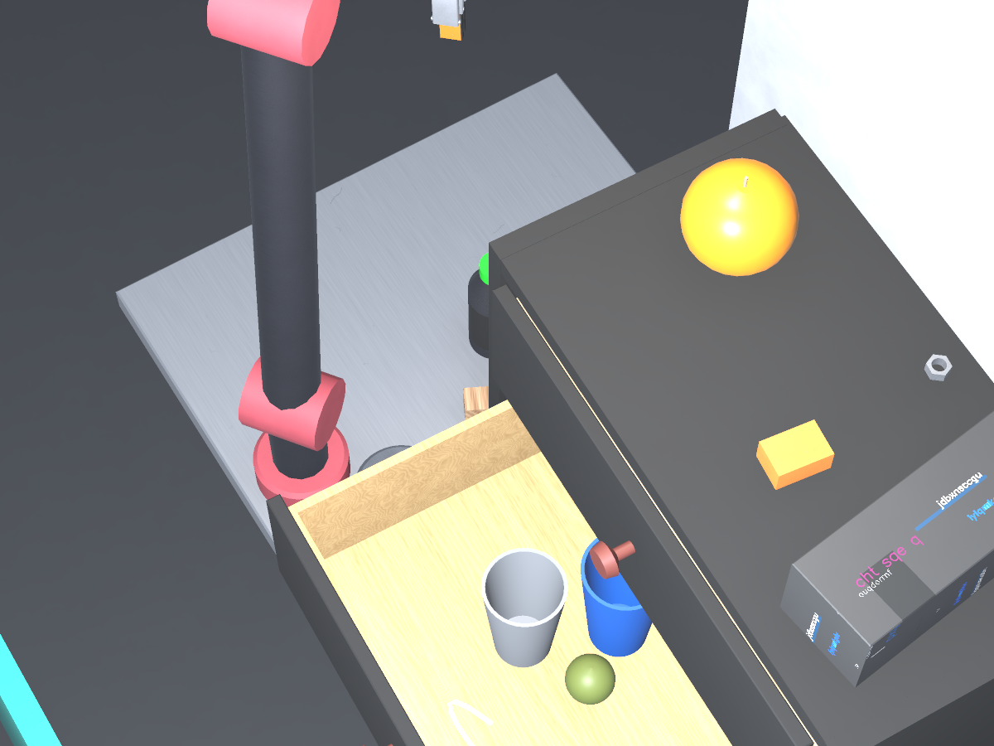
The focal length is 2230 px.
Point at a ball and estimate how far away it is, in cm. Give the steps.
Location: (590, 679)
Opposite edges: (590, 653), (590, 704)
Apparent size = 704 − 653 = 51 px
Actual size ≈ 3.9 cm
Depth = focal length × actual size ÷ apparent size = 2230 × 3.9 ÷ 51 = 170.5 cm
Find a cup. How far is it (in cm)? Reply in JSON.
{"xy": [523, 599], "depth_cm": 177.1}
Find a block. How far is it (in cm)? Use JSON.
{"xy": [475, 400], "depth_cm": 206.0}
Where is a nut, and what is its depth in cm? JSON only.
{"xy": [940, 361], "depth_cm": 157.3}
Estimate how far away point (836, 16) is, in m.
2.254
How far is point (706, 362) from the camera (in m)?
1.577
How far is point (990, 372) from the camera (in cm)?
232.2
